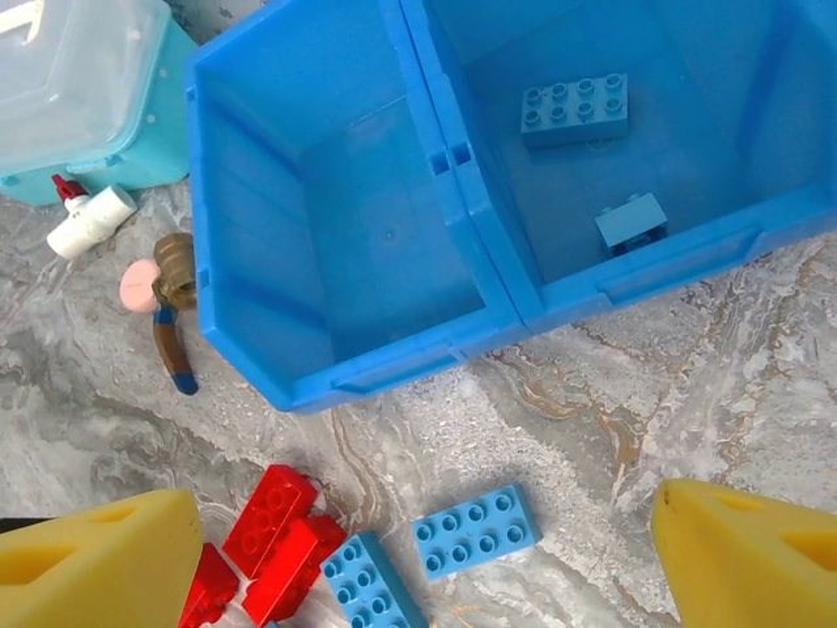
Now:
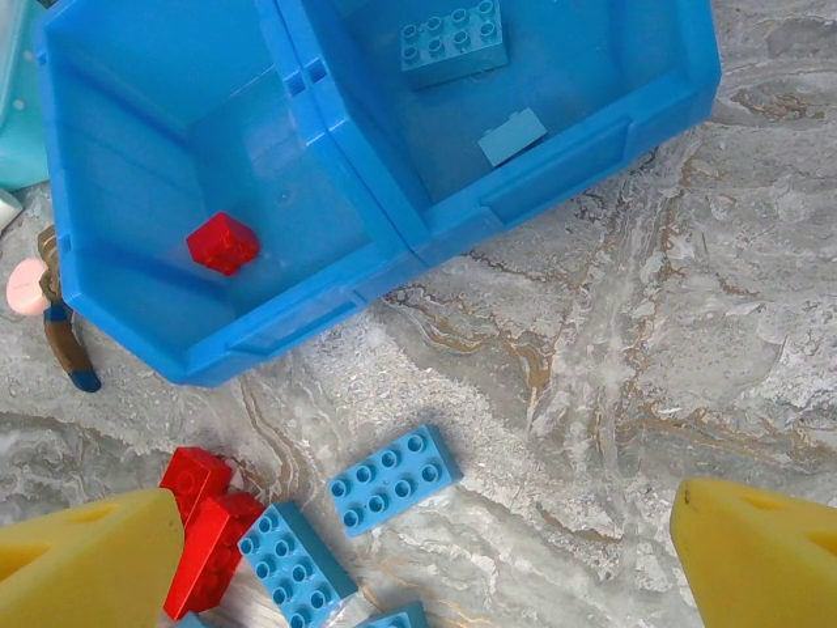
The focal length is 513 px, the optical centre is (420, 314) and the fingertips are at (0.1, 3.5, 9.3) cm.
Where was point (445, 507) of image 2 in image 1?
[522, 564]
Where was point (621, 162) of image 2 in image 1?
[741, 260]
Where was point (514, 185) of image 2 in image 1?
[633, 274]
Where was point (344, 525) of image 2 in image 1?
[424, 566]
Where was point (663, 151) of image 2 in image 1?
[782, 248]
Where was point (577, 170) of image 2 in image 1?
[696, 265]
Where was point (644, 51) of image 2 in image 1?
[783, 162]
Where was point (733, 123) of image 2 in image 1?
out of view
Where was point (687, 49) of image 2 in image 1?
[831, 170]
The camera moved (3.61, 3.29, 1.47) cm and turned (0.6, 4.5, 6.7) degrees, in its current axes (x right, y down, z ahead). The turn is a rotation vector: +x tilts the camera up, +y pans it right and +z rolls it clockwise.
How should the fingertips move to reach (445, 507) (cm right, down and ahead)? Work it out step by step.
In image 1: (522, 564)
Lens distortion: small
Without the rotation = (522, 564) rotated by (-0.6, -4.5, -6.7) degrees = (510, 556)
Shift in x = 510 - 445 = 65 px
Pixels from centre = 510 - 420 = 90 px
Depth = (focal length * move right - pixels from centre * move ahead) / shift = (513 * 3.61 - 90 * 1.47) / 65 = (1851.93 - 132.3) / 65 = 1719.63 / 65 = 26.5 cm
Right of the camera = (x - centre x) * depth / focal length = (445 - 420) * 26.5 / 513 = 1.3 cm
Down from the camera = (y - centre y) * depth / focal length = (507 - 314) * 26.5 / 513 = 10.0 cm
Offset = (right, down, depth) - fingertips = (1.3, 10.0, 26.5) - (0.1, 3.5, 9.3) = (1.2, 6.5, 17.2) cm
Would closing now pinch that exact spot? no
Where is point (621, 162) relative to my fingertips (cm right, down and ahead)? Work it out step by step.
In image 1: (741, 260)
Lens distortion: small
Without the rotation = (741, 260) rotated by (-0.6, -4.5, -6.7) degrees = (680, 235)
Shift in y = 235 - 162 = 73 px
Pixels from centre = 235 - 314 = -79 px
Depth = (focal length * move down - pixels from centre * move ahead) / shift = (513 * 3.29 - (-79) * 1.47) / 73 = (1687.77 - (-116.13)) / 73 = 1803.9 / 73 = 24.7 cm
Right of the camera = (x - centre x) * depth / focal length = (621 - 420) * 24.7 / 513 = 9.7 cm
Down from the camera = (y - centre y) * depth / focal length = (162 - 314) * 24.7 / 513 = -7.3 cm
Offset = (right, down, depth) - fingertips = (9.7, -7.3, 24.7) - (0.1, 3.5, 9.3) = (9.6, -10.8, 15.4) cm
Would closing now pinch that exact spot? no
